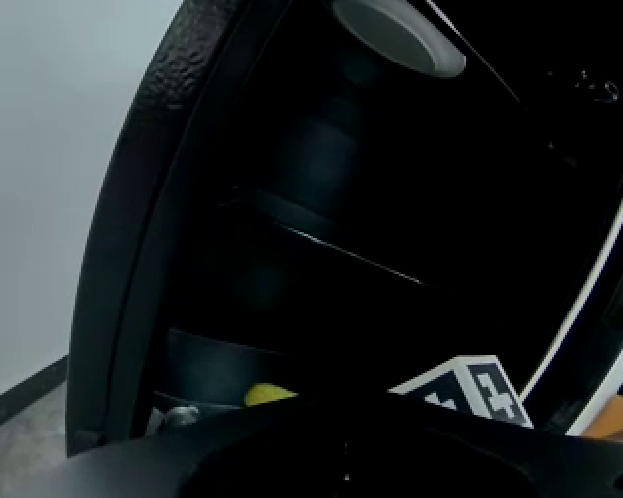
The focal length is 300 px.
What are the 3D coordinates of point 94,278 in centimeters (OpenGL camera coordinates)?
(-8.7, -1.2, -10.8)

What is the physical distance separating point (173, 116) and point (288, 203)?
334mm

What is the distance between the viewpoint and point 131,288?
0.115m

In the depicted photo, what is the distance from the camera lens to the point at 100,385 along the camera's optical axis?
0.407 ft

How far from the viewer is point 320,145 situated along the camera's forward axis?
0.415 metres

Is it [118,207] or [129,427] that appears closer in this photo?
[118,207]

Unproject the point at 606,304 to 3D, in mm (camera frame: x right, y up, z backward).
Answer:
(288, -57, -213)

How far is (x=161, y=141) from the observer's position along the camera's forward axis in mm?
100

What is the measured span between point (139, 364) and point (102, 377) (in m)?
0.021

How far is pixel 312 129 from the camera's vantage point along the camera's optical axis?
40.4 cm

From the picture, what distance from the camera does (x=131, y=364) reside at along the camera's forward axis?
127 millimetres

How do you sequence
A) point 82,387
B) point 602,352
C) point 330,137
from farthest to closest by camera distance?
point 330,137, point 602,352, point 82,387

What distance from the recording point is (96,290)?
110mm

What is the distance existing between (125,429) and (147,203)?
0.132 metres

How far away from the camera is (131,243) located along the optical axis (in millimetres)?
109

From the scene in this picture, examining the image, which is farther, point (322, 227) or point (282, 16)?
point (322, 227)

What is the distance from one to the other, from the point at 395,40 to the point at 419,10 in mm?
58

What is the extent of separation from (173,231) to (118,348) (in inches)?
2.42

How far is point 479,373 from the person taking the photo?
6.96 inches

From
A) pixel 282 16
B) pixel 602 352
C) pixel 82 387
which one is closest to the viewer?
pixel 282 16

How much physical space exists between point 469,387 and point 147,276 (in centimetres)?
18.8

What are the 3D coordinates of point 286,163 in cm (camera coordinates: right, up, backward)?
(-3.6, 11.9, -41.1)

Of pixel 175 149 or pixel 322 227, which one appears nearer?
pixel 175 149
